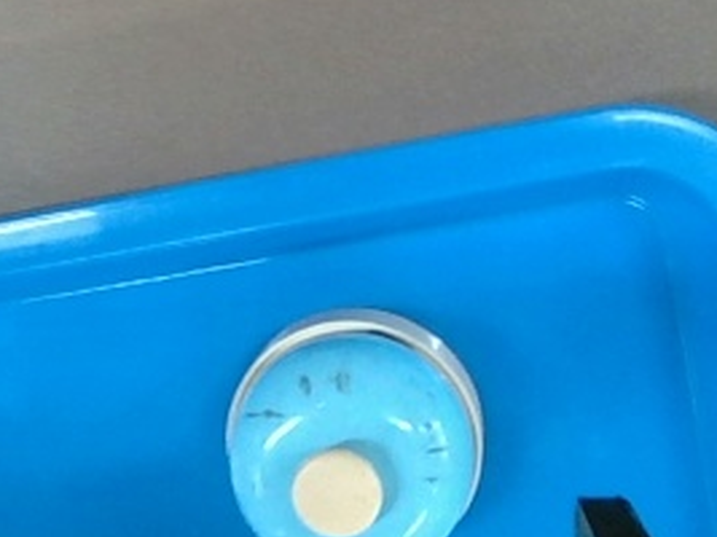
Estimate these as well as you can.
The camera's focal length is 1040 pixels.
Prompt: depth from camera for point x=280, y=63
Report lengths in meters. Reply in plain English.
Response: 0.268 m or so.

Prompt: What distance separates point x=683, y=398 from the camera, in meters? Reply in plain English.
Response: It's about 0.269 m away.

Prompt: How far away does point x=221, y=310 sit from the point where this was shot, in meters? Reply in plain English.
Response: Approximately 0.278 m.

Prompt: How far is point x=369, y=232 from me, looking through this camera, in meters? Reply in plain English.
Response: The camera is 0.265 m from point x=369, y=232.

